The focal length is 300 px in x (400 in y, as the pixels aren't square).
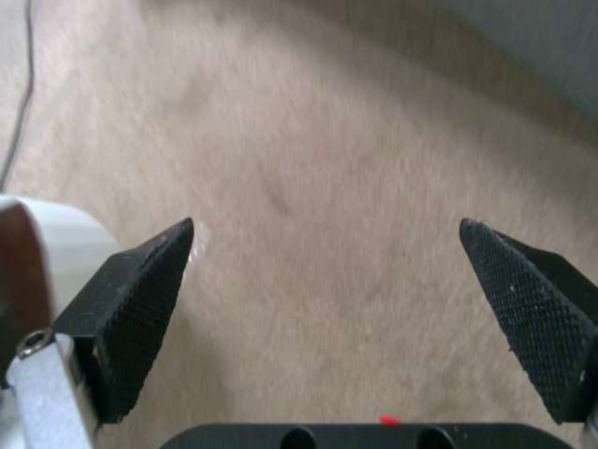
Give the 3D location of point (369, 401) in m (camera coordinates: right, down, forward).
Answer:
(0.080, 0.157, 0.356)

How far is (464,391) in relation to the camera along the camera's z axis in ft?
1.10

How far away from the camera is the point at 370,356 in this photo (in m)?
0.36

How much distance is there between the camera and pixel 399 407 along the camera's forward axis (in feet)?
1.15

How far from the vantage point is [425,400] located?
344 millimetres

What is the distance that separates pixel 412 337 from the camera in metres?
0.35

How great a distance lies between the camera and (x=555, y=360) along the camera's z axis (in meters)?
0.08

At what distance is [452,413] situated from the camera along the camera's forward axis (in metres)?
0.33

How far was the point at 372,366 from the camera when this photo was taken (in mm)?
362

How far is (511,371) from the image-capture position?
32.8 cm

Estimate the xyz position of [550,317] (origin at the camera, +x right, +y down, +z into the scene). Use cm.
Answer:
(6.4, 1.8, 7.8)
